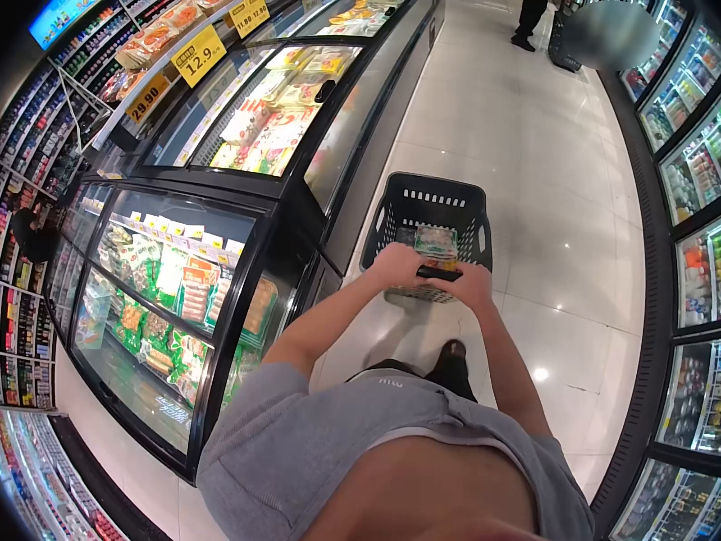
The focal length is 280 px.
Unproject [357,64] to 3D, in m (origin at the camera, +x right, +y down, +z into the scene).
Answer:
(-0.020, -0.739, 0.789)

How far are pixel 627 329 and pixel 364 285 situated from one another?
1533 millimetres

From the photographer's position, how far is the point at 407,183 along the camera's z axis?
3.444 ft

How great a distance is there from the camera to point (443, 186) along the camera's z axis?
39.51 inches

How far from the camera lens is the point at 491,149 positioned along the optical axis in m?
1.511

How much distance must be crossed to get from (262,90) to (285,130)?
0.282 metres

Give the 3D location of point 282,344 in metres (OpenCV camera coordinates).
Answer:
(-0.114, 0.105, 0.378)

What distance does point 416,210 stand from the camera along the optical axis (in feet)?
3.924

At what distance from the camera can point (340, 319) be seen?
44.1 cm

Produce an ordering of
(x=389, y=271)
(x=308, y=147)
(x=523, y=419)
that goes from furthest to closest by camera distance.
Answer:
(x=308, y=147)
(x=389, y=271)
(x=523, y=419)

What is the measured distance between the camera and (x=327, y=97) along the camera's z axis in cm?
75.9

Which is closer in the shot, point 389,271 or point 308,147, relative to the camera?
point 389,271

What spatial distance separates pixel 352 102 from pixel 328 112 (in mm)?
385

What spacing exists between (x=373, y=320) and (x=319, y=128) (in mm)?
910

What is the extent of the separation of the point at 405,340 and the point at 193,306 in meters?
0.986

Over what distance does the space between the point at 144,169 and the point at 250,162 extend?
0.451 metres

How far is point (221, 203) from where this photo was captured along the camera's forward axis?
703 mm

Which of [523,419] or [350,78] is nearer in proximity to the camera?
[523,419]

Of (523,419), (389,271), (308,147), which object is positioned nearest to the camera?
(523,419)

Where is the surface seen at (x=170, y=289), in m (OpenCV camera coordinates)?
(-0.767, 0.065, 0.920)

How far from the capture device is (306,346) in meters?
0.376

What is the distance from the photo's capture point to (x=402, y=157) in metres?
1.490

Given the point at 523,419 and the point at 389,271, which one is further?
the point at 389,271
